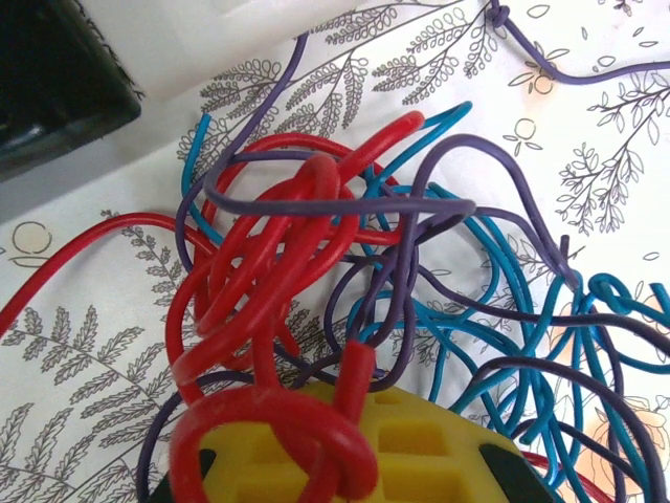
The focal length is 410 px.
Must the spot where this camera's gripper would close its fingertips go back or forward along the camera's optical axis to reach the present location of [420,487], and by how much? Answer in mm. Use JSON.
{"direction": "back", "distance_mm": 35}

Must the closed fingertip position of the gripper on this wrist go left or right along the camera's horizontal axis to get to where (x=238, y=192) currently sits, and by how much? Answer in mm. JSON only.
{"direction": "left", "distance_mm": 25}

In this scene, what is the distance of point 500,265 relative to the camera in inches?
4.06

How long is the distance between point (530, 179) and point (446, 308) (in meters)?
0.041

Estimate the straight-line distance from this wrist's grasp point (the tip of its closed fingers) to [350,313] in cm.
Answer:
2.0

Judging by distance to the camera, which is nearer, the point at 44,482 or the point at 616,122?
the point at 44,482

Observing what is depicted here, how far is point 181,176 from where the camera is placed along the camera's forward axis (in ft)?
0.301

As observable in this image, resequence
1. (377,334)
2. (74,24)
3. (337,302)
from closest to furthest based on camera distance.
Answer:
1. (74,24)
2. (377,334)
3. (337,302)

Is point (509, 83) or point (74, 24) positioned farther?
point (509, 83)

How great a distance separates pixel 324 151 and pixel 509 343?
67 mm

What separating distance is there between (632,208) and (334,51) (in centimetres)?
9.1

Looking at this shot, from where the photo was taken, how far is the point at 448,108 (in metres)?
0.102

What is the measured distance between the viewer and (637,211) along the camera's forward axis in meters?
0.113

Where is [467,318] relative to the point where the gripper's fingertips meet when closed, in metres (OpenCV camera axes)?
(0.031, -0.018, 0.010)

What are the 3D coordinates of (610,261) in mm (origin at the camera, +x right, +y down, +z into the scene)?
(75, 3, 112)

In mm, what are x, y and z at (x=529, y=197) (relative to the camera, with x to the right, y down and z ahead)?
(48, -14, 101)

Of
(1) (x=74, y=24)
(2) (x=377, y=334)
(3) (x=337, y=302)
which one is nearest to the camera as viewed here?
(1) (x=74, y=24)

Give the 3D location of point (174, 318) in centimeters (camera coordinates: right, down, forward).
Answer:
(-3.2, 1.3, 8.0)

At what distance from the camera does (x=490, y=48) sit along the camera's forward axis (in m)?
0.103

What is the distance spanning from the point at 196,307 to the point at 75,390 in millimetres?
37

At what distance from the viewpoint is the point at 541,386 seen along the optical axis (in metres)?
0.098

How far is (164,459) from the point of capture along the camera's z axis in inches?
3.67

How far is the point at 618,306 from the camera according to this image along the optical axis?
10.3 centimetres

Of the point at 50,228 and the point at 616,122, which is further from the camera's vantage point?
the point at 616,122

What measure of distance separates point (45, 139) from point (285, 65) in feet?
0.177

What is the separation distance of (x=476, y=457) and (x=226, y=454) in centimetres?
3.8

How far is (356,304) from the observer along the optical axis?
0.098 metres
